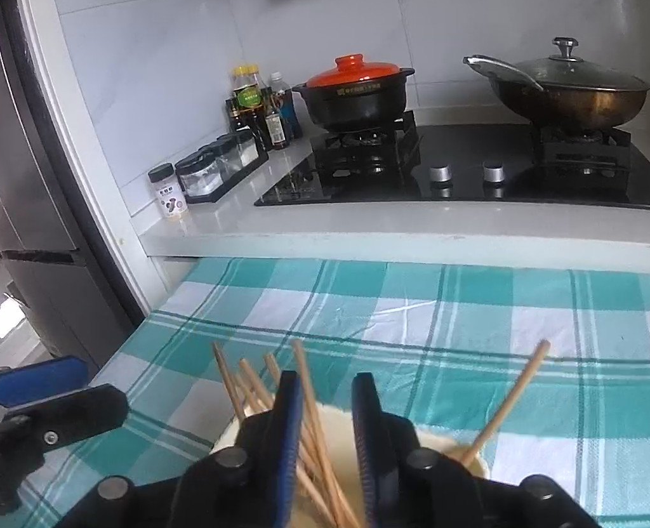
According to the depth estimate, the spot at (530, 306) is 0.417 m from the camera.
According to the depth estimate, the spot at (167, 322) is 0.567 m from the camera.
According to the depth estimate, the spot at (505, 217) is 0.494 m from the camera.
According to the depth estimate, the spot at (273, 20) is 0.940 m from the camera.
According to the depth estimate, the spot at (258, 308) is 0.544 m from the camera.
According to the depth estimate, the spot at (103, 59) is 0.615 m from the camera.
